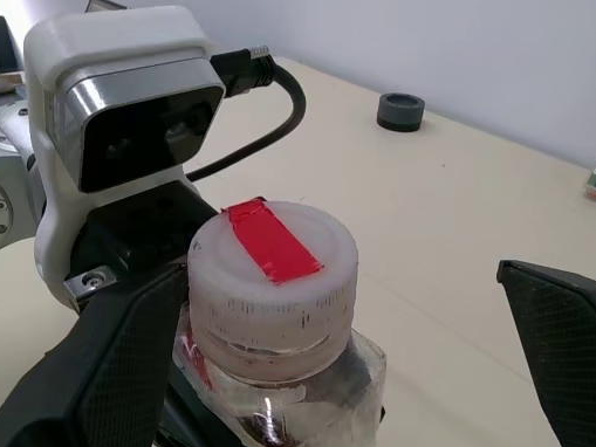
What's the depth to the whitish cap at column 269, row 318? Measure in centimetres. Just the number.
9.7
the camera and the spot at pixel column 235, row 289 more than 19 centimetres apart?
No.
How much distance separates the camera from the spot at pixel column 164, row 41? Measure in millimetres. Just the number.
123
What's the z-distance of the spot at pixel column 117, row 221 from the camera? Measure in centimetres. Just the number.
16.3
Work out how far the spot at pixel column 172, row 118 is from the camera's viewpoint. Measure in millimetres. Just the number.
132
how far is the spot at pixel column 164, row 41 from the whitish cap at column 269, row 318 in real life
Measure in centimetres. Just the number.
7.9
